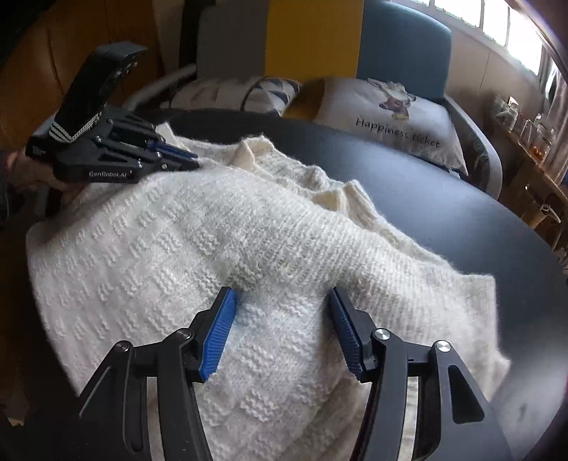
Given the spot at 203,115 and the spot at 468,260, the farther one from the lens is the spot at 203,115.
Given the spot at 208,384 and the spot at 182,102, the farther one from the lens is the spot at 182,102.
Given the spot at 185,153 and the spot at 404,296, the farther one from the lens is the spot at 185,153.
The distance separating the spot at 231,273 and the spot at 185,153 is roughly 12.3 centimetres.
